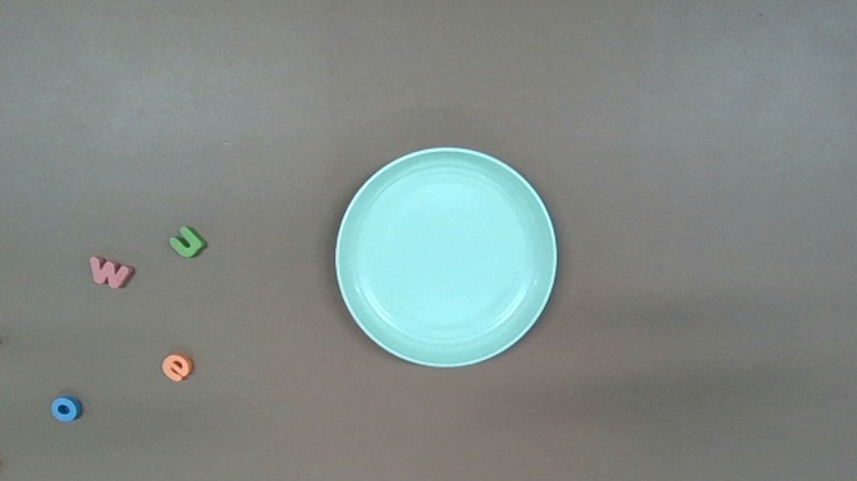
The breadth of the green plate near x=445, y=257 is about 199 millimetres.
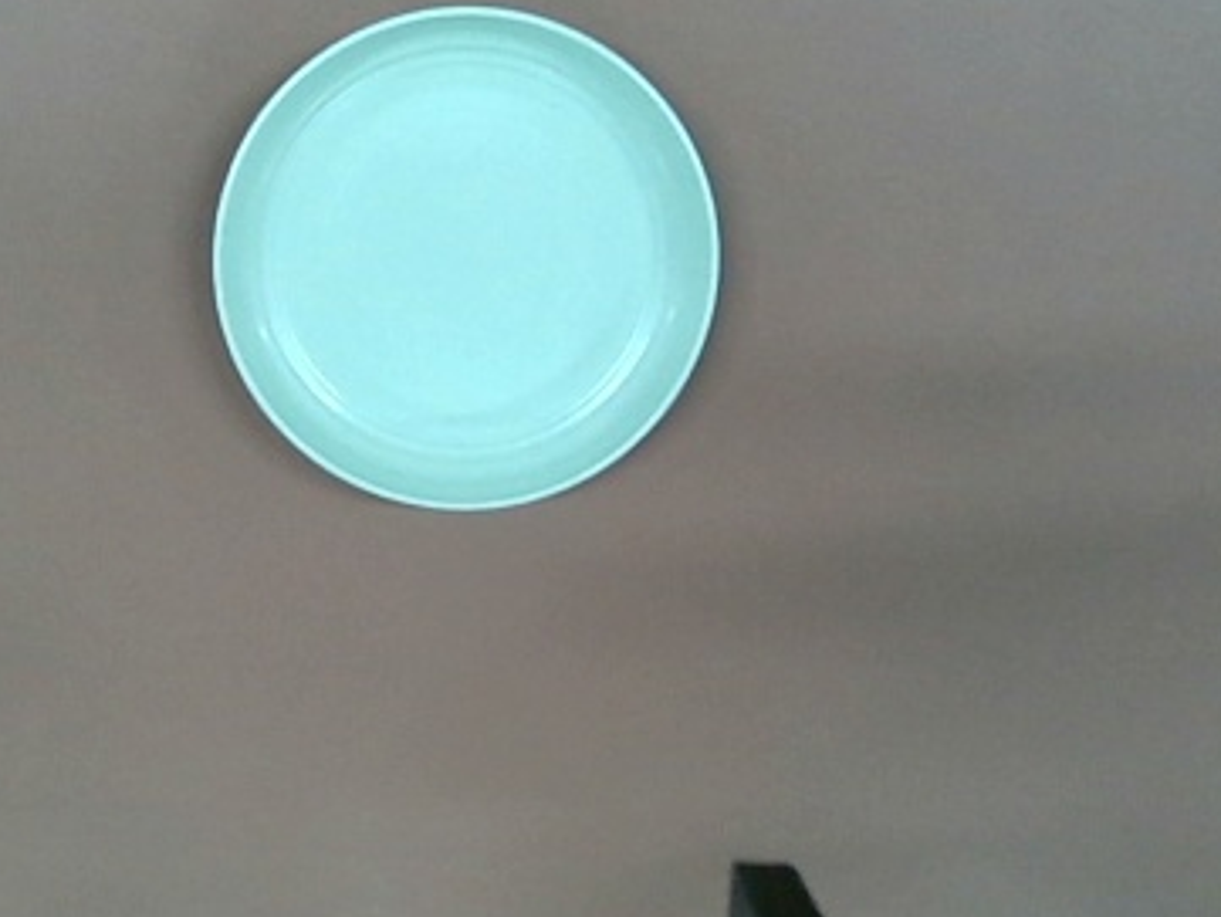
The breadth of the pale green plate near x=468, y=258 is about 198 millimetres.
